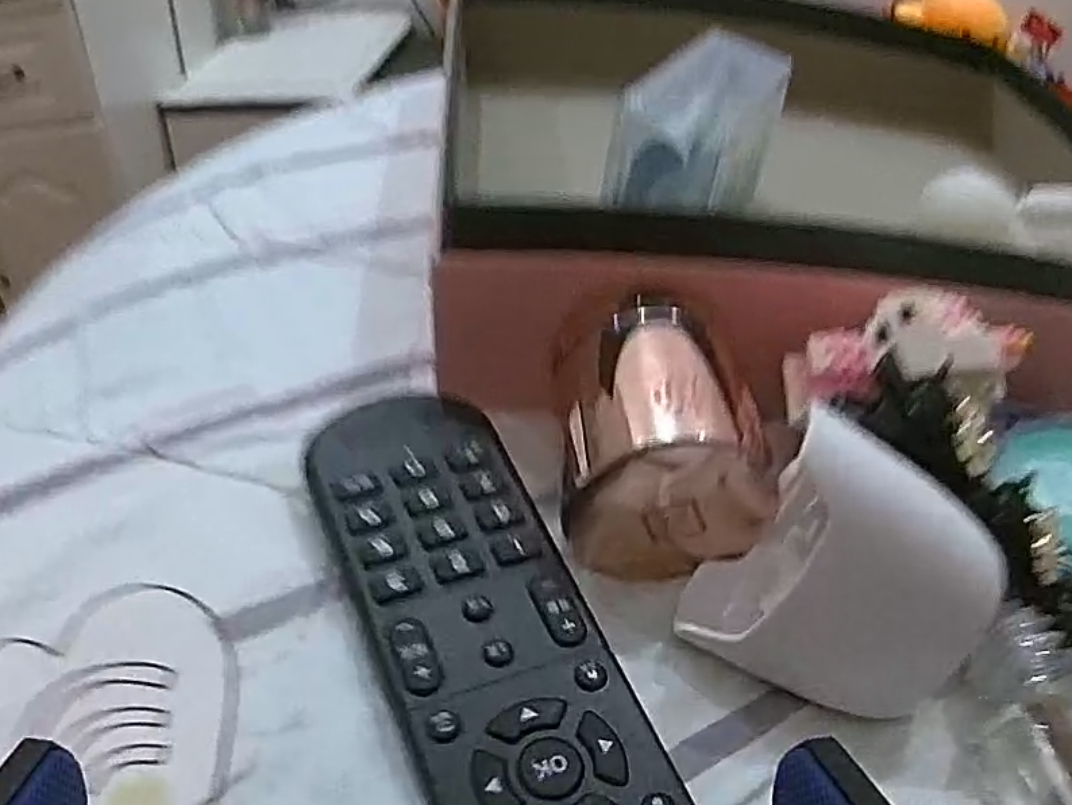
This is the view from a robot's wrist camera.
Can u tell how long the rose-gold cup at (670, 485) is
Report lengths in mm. 63 millimeters.
